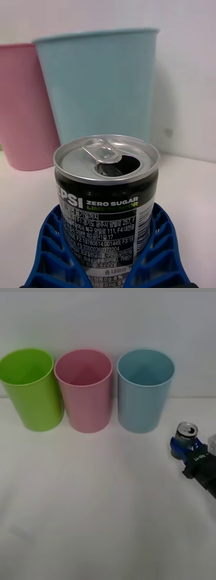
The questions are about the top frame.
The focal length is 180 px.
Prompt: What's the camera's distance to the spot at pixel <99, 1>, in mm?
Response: 286

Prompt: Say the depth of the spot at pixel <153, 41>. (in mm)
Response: 193

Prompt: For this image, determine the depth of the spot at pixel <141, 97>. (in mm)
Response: 210

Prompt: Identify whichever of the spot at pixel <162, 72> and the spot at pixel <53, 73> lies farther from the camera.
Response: spot at pixel <162, 72>

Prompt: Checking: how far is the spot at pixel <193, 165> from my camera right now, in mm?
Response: 328

